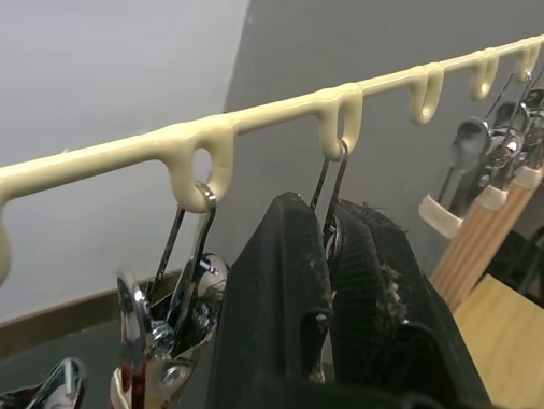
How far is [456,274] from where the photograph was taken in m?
0.494

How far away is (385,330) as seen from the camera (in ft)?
0.218

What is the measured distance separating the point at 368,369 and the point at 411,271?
1.8 cm

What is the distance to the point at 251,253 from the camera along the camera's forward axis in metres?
0.081

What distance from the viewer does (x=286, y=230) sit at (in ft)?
0.261

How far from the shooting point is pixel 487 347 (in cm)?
41.9

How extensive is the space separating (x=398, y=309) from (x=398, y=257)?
0.039ft

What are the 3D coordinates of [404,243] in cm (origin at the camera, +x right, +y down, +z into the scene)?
(2.5, 0.7, 8.0)

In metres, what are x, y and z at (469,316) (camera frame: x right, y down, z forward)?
(0.212, 0.121, 0.452)

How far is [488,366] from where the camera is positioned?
0.399 metres

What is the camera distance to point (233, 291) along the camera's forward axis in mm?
76

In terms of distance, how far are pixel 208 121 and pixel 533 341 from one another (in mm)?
469

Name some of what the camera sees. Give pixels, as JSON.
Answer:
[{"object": "metal clip", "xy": [324, 182]}]

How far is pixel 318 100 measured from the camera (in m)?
0.100

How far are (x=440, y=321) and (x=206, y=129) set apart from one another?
0.185ft
